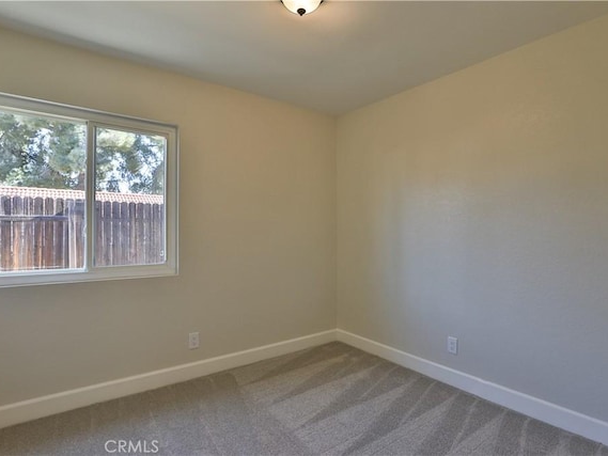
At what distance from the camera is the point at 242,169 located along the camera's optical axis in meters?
2.93

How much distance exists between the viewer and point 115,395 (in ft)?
7.73

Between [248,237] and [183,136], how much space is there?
98 cm

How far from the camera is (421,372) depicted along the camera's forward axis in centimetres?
272

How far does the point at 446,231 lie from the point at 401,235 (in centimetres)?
42

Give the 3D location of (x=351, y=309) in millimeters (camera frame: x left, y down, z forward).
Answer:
(-487, 838, 3446)

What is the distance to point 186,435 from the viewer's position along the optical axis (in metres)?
1.95

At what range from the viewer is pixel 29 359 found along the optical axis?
83.3 inches

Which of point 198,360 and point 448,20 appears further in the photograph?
point 198,360

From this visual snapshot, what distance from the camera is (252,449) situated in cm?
184

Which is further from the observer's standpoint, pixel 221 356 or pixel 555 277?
pixel 221 356

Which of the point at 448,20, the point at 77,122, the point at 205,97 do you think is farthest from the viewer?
the point at 205,97

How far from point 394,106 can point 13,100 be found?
2.75m

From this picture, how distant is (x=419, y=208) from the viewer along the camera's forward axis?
9.11 feet

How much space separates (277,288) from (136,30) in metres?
2.22

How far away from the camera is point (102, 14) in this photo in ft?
6.25

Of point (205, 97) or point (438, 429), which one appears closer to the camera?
point (438, 429)

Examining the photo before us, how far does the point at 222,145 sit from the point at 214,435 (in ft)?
6.85

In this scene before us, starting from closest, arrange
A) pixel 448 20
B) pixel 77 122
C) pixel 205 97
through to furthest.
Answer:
pixel 448 20 < pixel 77 122 < pixel 205 97

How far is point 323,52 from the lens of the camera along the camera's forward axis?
2279mm

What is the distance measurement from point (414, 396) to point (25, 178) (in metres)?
2.94

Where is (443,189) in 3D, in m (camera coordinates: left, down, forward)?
(-1.10, -0.30, 2.61)

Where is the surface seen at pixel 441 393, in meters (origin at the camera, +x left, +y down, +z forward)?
(-1.00, 1.19, 2.39)
